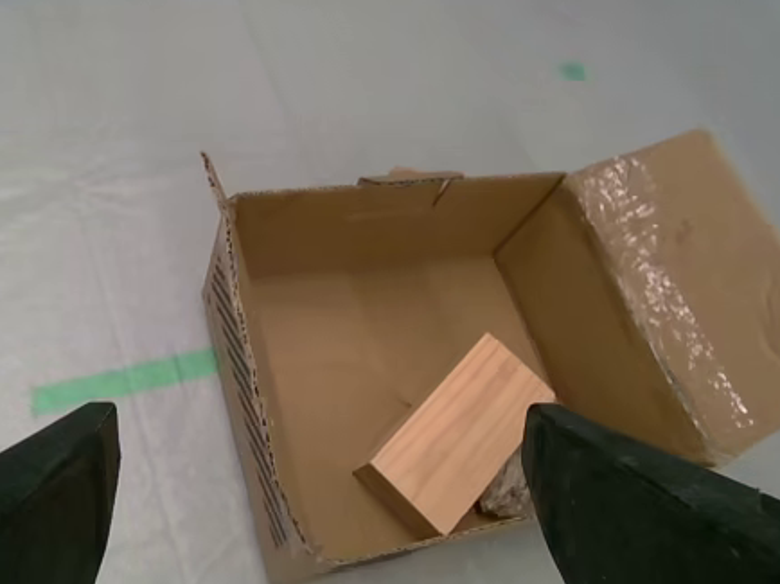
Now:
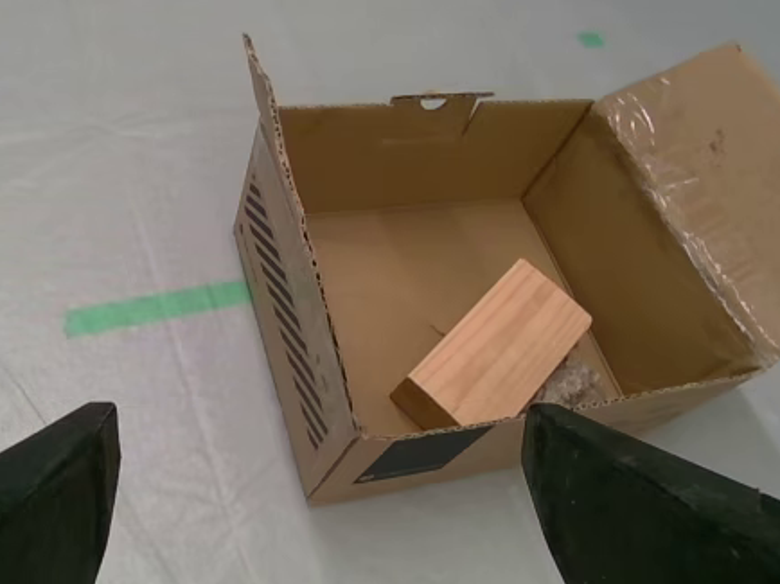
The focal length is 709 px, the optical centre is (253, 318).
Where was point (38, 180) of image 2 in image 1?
[4, 244]
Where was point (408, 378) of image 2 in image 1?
[371, 463]
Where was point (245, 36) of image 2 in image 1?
[202, 155]
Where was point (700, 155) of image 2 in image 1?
[665, 244]
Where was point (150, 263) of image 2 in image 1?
[117, 333]
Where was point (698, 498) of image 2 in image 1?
on the gripper
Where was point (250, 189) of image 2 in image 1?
[216, 268]
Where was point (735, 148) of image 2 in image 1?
[700, 241]
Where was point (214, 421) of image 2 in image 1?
[179, 502]
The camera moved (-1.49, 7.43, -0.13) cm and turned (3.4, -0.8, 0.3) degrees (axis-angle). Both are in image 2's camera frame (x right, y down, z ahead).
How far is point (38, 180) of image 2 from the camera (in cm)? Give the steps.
Match in image 1: (4, 244)
Lens distortion: small
Corrected for the turn = (4, 244) rotated by (-3.4, 0.8, -0.3) degrees = (16, 288)
Parallax in y = 288 - 180 = 108 px
Pixels from centre = 288 - 318 = -30 px
Depth = (focal length * move down - pixels from centre * move ahead) / parallax = (709 * 7.43 - (-30) * (-0.13)) / 108 = (5267.87 - 3.9) / 108 = 5263.97 / 108 = 48.7 cm
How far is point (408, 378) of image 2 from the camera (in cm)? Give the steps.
Match in image 1: (371, 463)
Lens distortion: small
Corrected for the turn = (371, 463) rotated by (-3.4, 0.8, -0.3) degrees = (384, 507)
Parallax in y = 507 - 378 = 129 px
Pixels from centre = 507 - 318 = 189 px
Depth = (focal length * move down - pixels from centre * move ahead) / parallax = (709 * 7.43 - 189 * (-0.13)) / 129 = (5267.87 - (-24.57)) / 129 = 5292.44 / 129 = 41.0 cm
